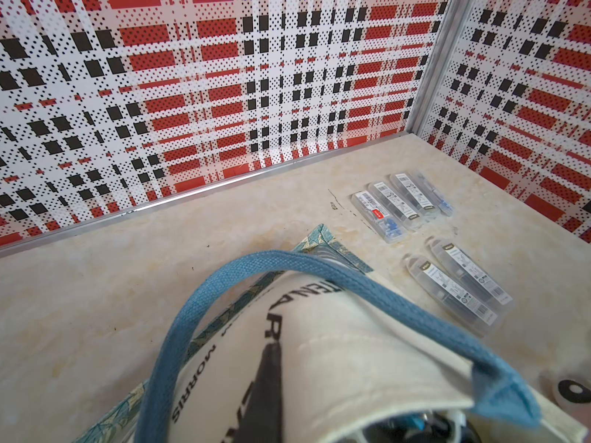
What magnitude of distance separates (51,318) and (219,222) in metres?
0.289

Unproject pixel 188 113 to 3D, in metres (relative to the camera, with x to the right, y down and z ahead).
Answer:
(-0.216, -0.204, 0.485)

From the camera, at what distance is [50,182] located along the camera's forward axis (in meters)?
0.434

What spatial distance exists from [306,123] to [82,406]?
635mm

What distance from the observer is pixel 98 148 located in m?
0.443

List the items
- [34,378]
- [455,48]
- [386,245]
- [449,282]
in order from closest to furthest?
[34,378]
[449,282]
[386,245]
[455,48]

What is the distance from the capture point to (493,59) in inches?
23.52

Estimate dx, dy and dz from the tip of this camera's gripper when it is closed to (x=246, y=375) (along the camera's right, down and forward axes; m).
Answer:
(-0.013, 0.006, 0.000)

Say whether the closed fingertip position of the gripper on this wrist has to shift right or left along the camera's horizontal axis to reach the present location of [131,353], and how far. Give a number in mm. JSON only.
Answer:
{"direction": "left", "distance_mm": 219}

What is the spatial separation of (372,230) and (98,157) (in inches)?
21.49

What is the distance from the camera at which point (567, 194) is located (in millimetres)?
564

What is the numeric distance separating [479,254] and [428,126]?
1.488ft

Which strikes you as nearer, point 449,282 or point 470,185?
point 449,282

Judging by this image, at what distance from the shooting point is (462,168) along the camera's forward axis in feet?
2.132

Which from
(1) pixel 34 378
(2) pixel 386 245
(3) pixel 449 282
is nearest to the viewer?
(1) pixel 34 378

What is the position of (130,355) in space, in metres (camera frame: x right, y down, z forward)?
(-0.225, 0.170, 0.325)

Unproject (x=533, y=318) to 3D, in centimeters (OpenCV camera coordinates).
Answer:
(35.6, 13.6, 40.1)

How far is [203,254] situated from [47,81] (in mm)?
342

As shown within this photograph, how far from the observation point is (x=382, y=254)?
1.515ft

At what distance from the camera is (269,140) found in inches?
24.31

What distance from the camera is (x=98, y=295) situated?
379 millimetres

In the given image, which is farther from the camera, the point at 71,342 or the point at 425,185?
the point at 425,185

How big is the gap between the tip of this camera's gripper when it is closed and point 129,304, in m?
0.381

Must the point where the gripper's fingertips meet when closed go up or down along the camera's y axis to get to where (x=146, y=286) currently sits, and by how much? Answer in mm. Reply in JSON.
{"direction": "down", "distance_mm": 51}

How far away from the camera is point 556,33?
1.660 feet

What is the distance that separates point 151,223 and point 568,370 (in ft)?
2.249

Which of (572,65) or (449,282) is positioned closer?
(449,282)
